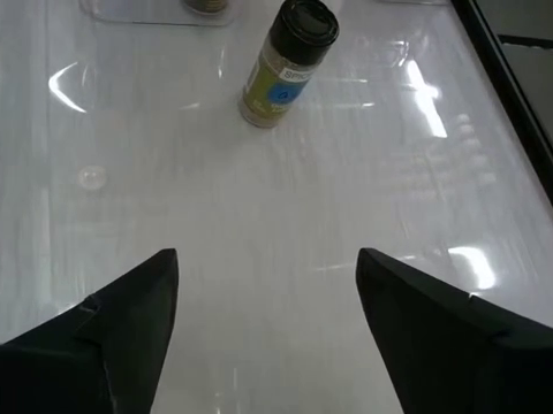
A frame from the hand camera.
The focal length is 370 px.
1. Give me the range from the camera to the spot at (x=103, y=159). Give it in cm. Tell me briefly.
Estimated at 28.0 centimeters.
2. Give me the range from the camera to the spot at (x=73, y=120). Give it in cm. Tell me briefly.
Estimated at 28.1 centimeters.
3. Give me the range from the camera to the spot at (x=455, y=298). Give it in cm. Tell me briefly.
Estimated at 7.8 centimeters.
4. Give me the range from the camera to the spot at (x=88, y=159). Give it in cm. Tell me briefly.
Estimated at 27.5 centimeters.
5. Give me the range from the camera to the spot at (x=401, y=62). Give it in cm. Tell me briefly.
Estimated at 44.6 centimeters.
